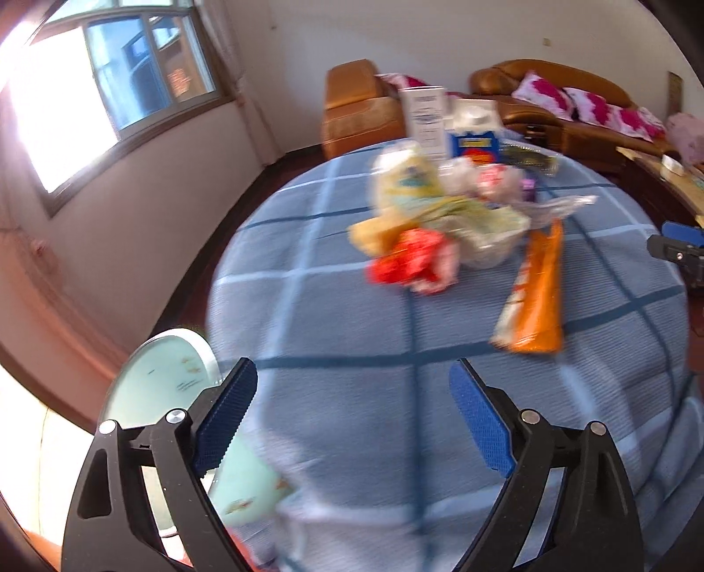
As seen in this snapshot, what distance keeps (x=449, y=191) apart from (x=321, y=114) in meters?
2.52

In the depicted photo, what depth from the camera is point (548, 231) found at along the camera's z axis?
22.4 centimetres

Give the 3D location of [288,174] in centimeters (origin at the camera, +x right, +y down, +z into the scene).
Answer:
(-58.4, -105.6, 229.0)

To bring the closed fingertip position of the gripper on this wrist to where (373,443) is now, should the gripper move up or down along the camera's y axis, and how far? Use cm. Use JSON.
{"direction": "down", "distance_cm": 5.1}

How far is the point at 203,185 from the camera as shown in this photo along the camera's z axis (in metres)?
1.51

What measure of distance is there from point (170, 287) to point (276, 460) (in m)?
1.44

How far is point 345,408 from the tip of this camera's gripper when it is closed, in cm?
4.6

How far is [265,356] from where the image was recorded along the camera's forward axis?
0.648ft

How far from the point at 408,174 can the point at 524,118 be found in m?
1.78

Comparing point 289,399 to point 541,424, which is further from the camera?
point 289,399

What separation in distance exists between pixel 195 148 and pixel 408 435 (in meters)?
1.94

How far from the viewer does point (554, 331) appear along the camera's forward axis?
149mm

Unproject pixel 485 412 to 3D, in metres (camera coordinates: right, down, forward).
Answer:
(0.043, 0.040, 0.073)

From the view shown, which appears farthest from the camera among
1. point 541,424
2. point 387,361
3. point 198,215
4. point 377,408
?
point 198,215

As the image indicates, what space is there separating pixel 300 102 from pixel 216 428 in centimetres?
272.2

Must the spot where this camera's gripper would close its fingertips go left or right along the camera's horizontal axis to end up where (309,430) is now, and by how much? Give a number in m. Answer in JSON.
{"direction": "left", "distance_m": 0.026}

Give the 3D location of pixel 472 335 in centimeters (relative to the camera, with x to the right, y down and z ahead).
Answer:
(8.6, 3.3, 18.0)

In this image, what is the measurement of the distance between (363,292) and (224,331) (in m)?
0.13

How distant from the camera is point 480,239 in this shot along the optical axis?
20.9 centimetres

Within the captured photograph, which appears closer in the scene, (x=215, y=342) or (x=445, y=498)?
(x=445, y=498)

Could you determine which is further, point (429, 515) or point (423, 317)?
point (423, 317)

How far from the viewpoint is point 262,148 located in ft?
7.13

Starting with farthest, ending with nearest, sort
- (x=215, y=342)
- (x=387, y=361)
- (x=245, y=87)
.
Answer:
(x=245, y=87) → (x=215, y=342) → (x=387, y=361)

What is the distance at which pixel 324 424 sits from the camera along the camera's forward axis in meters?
0.15

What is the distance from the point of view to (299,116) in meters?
2.17

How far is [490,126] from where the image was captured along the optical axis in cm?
28.1

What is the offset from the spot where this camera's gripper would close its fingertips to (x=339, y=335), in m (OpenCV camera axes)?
(-0.009, 0.000, 0.073)
